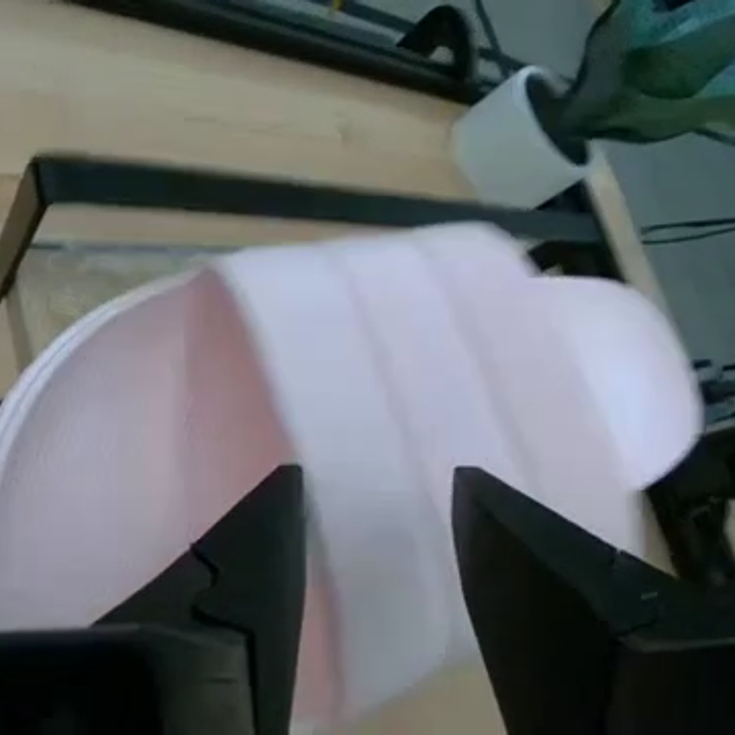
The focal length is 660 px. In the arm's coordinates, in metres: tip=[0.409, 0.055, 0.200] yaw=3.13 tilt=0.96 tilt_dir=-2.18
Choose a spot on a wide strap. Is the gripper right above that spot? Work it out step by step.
Wide strap: pixel (374, 368)
Going straight down, the gripper lands at: (365, 492)
Gap right in the image ≈ 0.003 m
Gap up in the image ≈ 0.023 m
Image right, in the arm's axes = (cos(yaw), sin(yaw)) = (cos(3.13), sin(3.13)) = (-1.000, 0.012)
Image up, in the arm's axes = (-sin(yaw), cos(yaw)) = (-0.012, -1.000)
Move = gap right · image right + gap up · image up = 0.003 · (-1.000, 0.012) + 0.023 · (-0.012, -1.000) = (-0.003, -0.023) m
New position = tip + move = (0.409, 0.055) + (-0.003, -0.023) = (0.406, 0.032) m
Length of the move = √((-0.003)² + (-0.023)²) = 0.023 m
Lined up (within 0.02 m)? 0.023 ≥ 0.02, so no
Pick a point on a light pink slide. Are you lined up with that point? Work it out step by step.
Light pink slide: pixel (335, 388)
Going straight down, the gripper lands at: (365, 492)
Gap right in the image ≈ -0.005 m
Gap up in the image ≈ 0.018 m
Image right, in the arm's axes = (cos(yaw), sin(yaw)) = (cos(3.13), sin(3.13)) = (-1.000, 0.012)
Image up, in the arm's axes = (-sin(yaw), cos(yaw)) = (-0.012, -1.000)
Move = gap right · image right + gap up · image up = -0.005 · (-1.000, 0.012) + 0.018 · (-0.012, -1.000) = (0.005, -0.018) m
New position = tip + move = (0.409, 0.055) + (0.005, -0.018) = (0.414, 0.037) m
Length of the move = √(0.005² + (-0.018)²) = 0.019 m
Lined up (within 0.02 m)? 0.019 < 0.02, so yes
